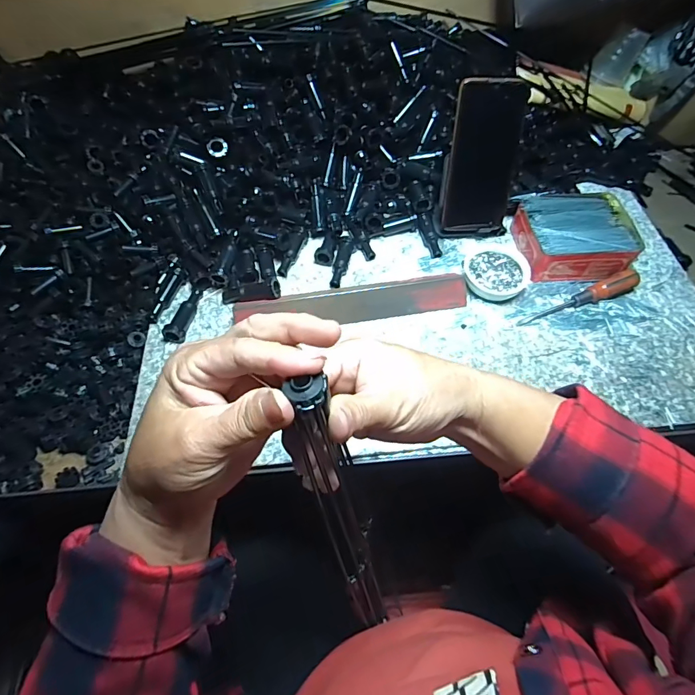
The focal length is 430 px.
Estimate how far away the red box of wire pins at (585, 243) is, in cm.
51.9
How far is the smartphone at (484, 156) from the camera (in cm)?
49.3
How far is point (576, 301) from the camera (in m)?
0.470
